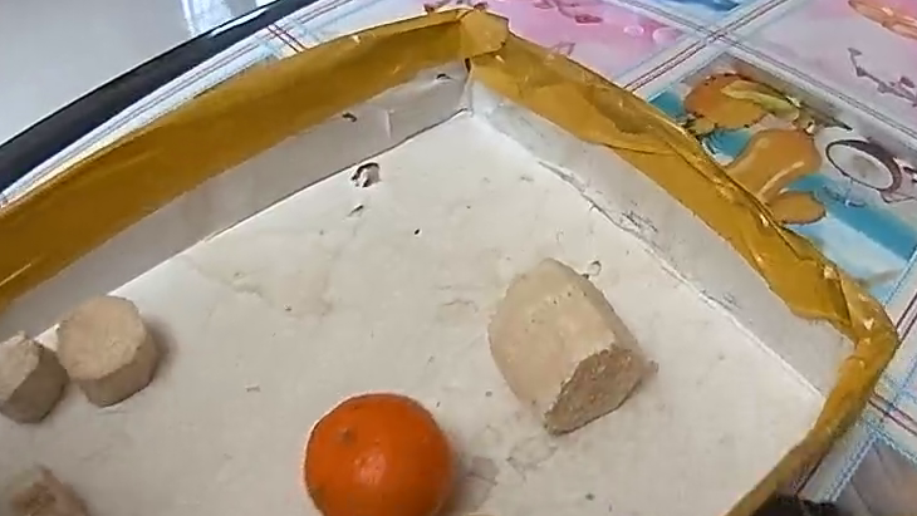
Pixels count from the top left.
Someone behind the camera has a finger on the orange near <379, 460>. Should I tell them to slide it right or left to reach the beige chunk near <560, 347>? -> right
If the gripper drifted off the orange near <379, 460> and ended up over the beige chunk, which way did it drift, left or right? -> right
